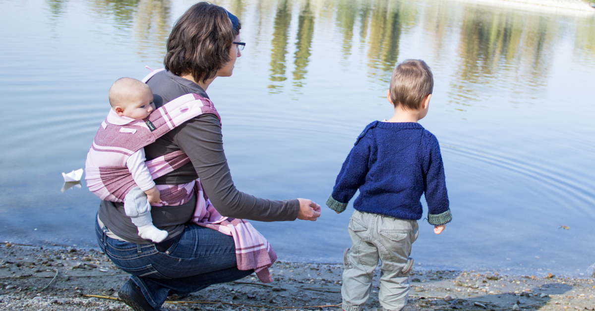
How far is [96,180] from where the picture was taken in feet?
7.74

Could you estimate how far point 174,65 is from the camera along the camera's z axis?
2.56 meters

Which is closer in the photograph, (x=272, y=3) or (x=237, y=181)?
(x=237, y=181)

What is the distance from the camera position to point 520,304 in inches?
143

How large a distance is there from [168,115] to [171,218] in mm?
532

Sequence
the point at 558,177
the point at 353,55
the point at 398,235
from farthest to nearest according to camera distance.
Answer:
the point at 353,55, the point at 558,177, the point at 398,235

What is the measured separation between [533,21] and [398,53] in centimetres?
2605

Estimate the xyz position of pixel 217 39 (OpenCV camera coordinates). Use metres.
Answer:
(-0.40, -0.58, 2.54)

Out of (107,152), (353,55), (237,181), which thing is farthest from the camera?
(353,55)

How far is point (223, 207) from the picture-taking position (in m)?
2.46

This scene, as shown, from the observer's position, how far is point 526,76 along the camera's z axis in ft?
53.9

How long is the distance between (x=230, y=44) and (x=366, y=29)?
23.8 meters

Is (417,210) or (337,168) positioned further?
(337,168)

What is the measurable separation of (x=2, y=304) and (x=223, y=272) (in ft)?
4.04

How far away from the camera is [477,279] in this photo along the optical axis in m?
4.20

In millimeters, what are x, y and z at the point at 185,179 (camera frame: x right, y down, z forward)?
(-550, 118, 2498)

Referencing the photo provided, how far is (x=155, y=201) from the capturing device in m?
2.41

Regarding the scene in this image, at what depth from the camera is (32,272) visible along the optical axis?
3373mm

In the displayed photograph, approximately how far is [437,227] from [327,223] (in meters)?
2.37

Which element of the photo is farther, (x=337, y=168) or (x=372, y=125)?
(x=337, y=168)

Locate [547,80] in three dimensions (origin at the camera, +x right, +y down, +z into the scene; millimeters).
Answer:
(7741, -2314, 15828)

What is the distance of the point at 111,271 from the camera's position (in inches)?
140

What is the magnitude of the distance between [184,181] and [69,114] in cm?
595
